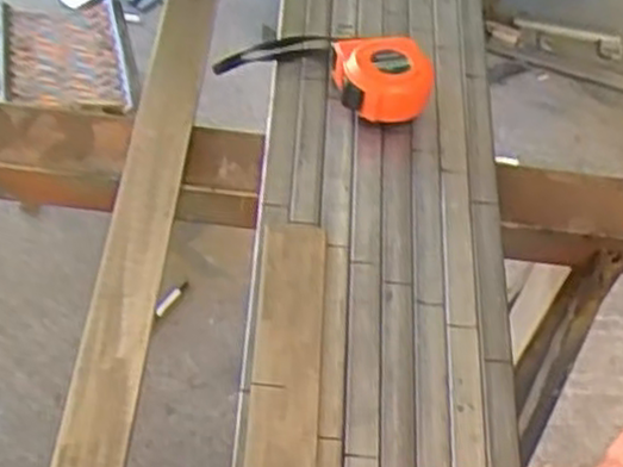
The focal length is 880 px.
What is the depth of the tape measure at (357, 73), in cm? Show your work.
Opposite edges: (215, 74), (434, 74)
True size ≈ 15.9 cm
Size in pixels = 434 - 215 = 219 px
Depth = focal length * true size / size in pixels = 880 * 15.9 / 219 = 63.9 cm
